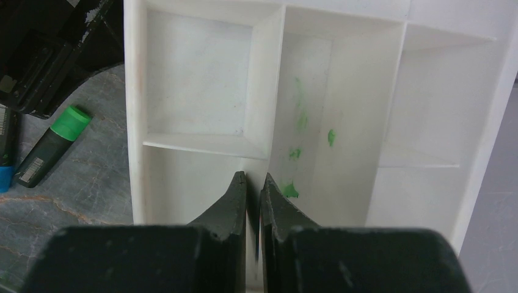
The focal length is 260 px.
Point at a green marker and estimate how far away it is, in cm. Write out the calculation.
Pixel: (60, 137)
Endpoints: (21, 184), (80, 111)
Apparent span = sqrt((80 - 21)**2 + (184 - 111)**2) = 94 px
True span ~ 10.8 cm
Distance = focal length * true span / apparent span = 260 * 10.8 / 94 = 29.9 cm
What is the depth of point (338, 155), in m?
0.162
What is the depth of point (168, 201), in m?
0.158
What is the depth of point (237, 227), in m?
0.075
